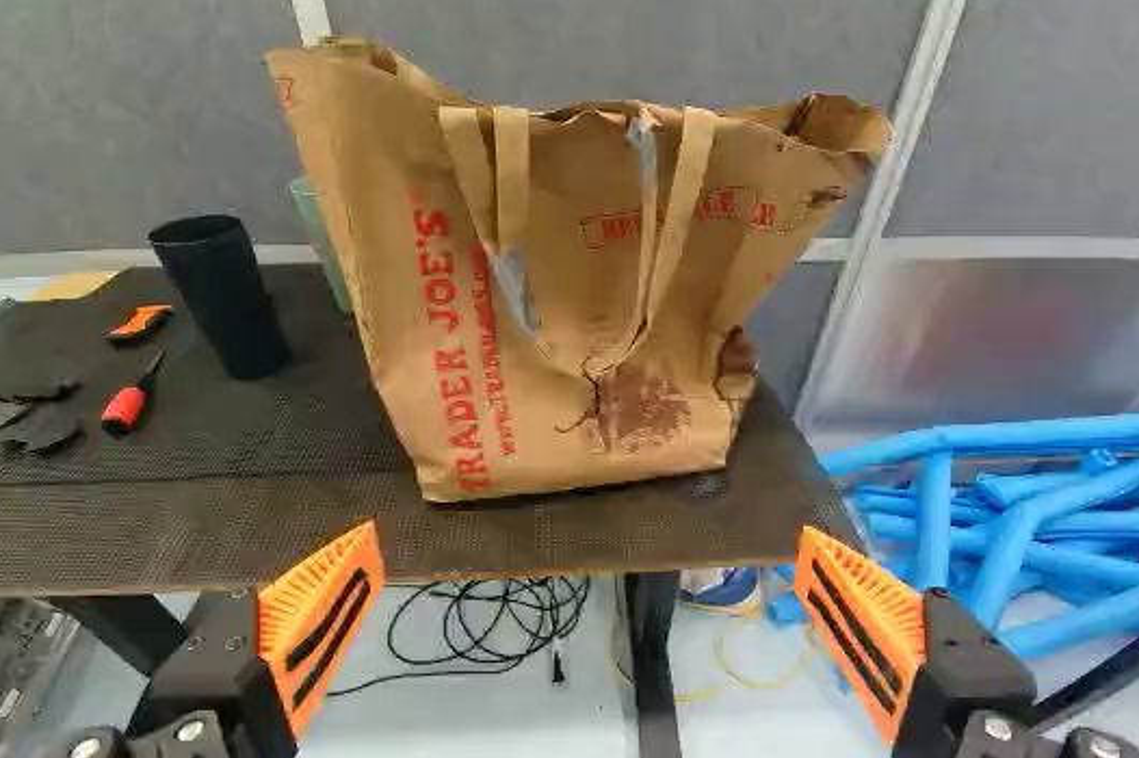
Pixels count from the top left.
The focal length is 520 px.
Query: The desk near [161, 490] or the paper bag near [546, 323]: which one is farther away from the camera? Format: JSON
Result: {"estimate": "desk"}
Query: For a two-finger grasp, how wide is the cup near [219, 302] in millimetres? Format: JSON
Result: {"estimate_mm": 78}
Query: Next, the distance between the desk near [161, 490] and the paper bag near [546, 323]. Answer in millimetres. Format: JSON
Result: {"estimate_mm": 394}
